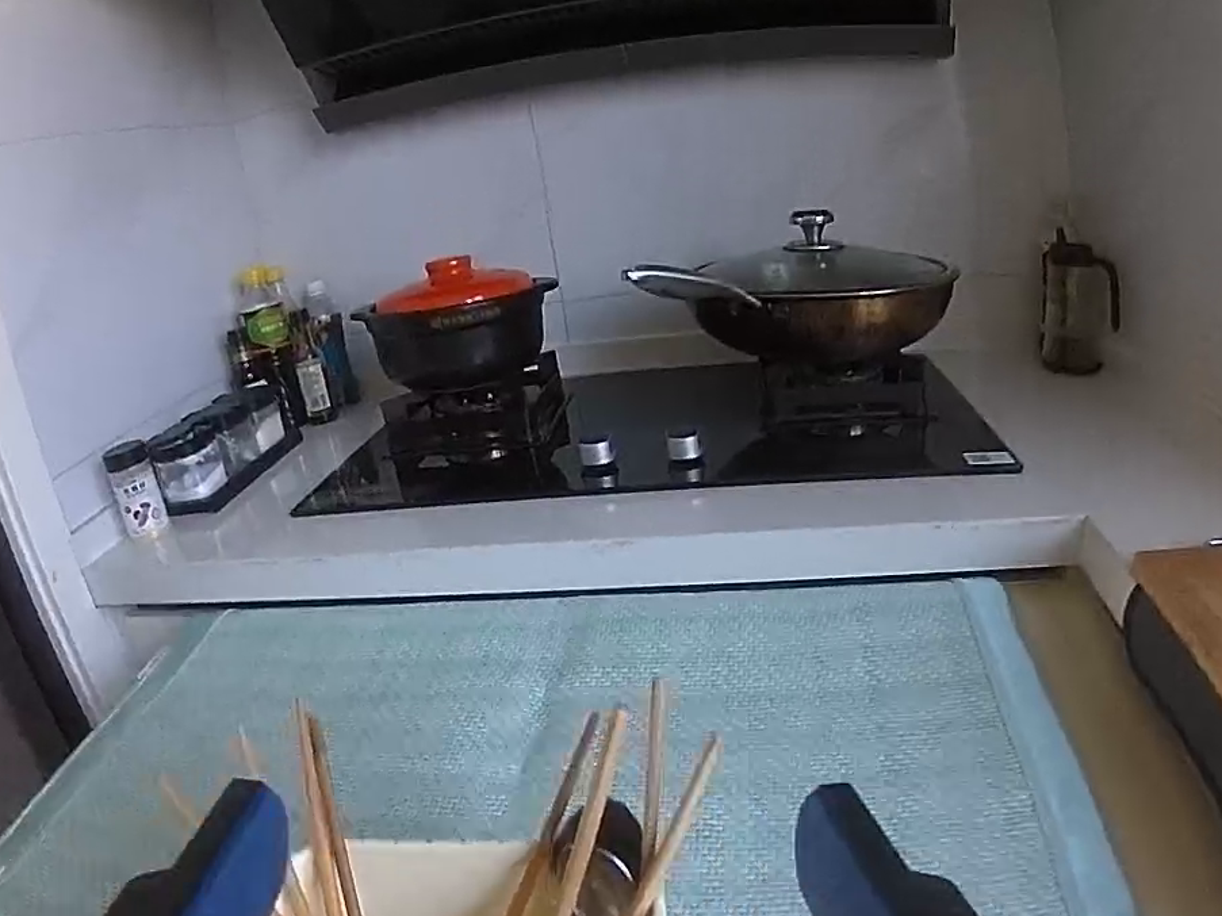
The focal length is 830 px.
Prompt: What's the red-lidded black pot's width? Tell me briefly.
Response: That'd be about 21.2 cm.

